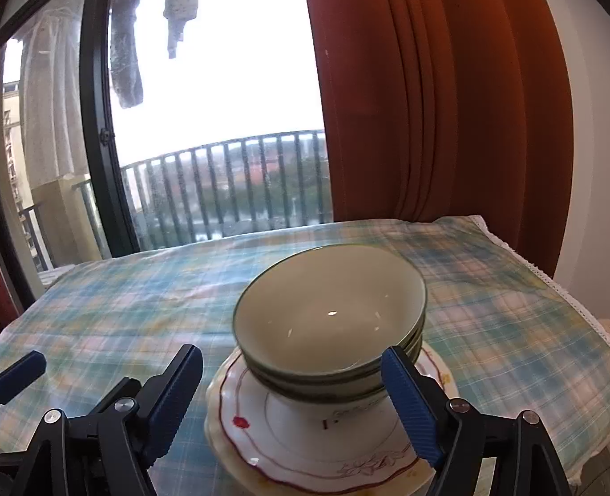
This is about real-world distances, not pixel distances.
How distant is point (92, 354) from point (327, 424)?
0.337m

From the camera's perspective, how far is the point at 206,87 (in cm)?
64.1

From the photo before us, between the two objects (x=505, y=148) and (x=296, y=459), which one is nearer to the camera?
(x=296, y=459)

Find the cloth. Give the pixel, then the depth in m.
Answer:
(115,310), 0.386 m

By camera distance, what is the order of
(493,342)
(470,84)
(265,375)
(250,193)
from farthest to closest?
(250,193), (470,84), (493,342), (265,375)

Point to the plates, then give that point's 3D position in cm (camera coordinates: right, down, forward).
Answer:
(293,457), at (-0.6, 13.8, 14.4)

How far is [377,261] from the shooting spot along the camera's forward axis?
0.639 ft

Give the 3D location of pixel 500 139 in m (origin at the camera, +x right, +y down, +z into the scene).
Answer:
(0.467, -0.272, 0.495)

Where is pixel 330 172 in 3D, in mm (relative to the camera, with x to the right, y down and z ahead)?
(63, -181, 643)

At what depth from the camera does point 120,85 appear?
603mm

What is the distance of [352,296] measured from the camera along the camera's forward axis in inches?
7.88

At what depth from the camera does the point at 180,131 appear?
0.692 metres

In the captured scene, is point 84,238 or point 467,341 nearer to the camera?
point 467,341

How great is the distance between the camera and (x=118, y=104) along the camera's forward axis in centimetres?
62.8

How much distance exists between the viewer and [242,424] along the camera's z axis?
6.28 inches

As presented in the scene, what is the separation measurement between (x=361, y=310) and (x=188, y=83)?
77.3 centimetres

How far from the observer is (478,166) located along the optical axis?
0.550 meters

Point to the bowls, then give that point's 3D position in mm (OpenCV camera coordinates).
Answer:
[329, 328], at (18, 58, 192)

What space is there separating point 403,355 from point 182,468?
20.7cm

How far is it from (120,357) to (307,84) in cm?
74.3
